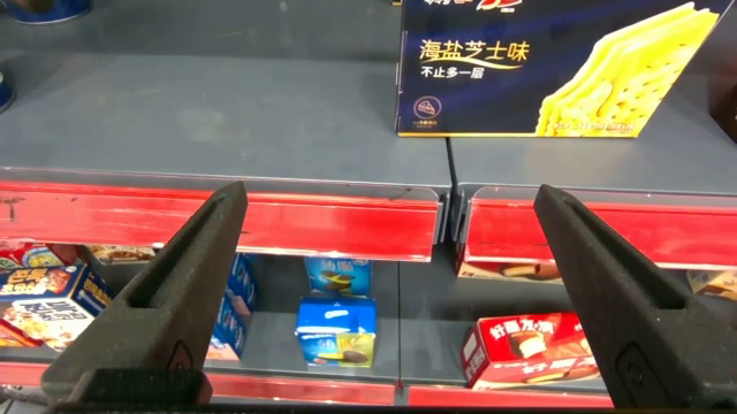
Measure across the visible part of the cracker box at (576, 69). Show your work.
Real size ≈ 15.7 cm
Edges: (400, 69), (683, 69)
Apparent size = 683 - 400 = 283 px
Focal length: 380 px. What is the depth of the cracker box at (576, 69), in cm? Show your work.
Depth = focal length × real size / apparent size = 380 × 15.7 / 283 = 21.1 cm
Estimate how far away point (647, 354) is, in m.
0.074
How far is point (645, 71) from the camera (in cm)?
20.9
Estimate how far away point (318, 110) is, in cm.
26.5
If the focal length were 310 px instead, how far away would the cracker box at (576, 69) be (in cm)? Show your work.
Depth = focal length × real size / apparent size = 310 × 15.7 / 283 = 17.2 cm
